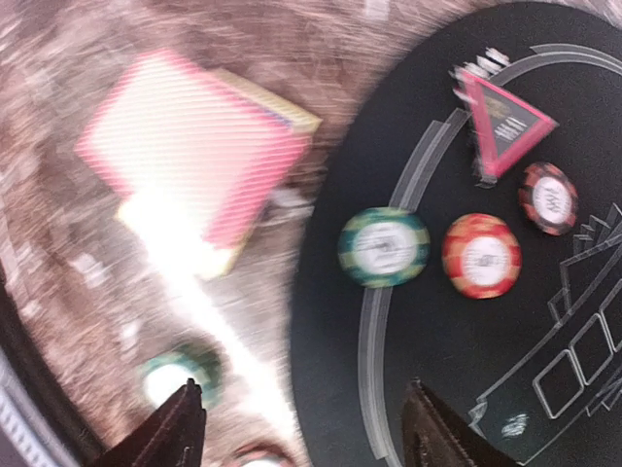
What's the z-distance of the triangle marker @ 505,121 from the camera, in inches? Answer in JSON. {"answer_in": 6.1}
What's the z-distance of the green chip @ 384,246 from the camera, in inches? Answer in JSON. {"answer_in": 6.5}
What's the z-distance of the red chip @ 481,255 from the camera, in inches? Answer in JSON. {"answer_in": 6.2}
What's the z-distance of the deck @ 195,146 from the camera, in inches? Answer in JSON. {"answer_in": 5.6}
